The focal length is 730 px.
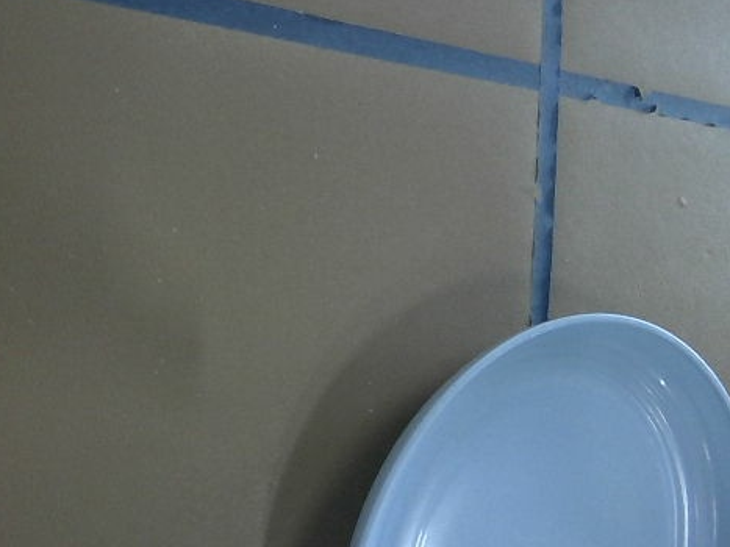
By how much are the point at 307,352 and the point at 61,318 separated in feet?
0.243

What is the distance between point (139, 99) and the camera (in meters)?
0.204

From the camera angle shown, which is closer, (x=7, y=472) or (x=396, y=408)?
(x=7, y=472)

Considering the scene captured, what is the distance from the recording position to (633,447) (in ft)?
0.959

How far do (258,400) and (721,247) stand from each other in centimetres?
22.3

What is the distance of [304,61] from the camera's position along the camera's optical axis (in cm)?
22.7

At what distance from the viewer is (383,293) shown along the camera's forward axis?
0.244m

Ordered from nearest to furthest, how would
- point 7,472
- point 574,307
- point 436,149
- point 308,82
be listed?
point 7,472 → point 308,82 → point 436,149 → point 574,307

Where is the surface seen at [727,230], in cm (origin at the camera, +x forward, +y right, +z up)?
(32.7, 16.3, 1.9)

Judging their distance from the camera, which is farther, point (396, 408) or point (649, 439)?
point (649, 439)

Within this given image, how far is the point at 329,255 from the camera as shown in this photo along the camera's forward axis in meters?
0.234

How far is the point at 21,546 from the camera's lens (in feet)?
0.635

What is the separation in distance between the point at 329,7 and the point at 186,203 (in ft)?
0.259

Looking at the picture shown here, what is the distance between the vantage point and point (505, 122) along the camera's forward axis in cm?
26.6

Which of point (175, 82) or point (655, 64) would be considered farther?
point (655, 64)

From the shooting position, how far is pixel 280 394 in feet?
0.746

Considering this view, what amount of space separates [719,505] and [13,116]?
0.984 ft

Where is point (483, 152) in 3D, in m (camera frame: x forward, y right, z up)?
(0.262, 0.043, 0.044)

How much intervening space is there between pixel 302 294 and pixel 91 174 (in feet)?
0.237

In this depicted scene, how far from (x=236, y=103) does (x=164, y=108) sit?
0.071 ft

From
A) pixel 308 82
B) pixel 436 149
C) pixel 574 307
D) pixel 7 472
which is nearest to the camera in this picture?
pixel 7 472

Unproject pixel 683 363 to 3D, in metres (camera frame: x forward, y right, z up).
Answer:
(0.280, 0.122, -0.034)

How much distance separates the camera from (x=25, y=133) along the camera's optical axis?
0.191 metres
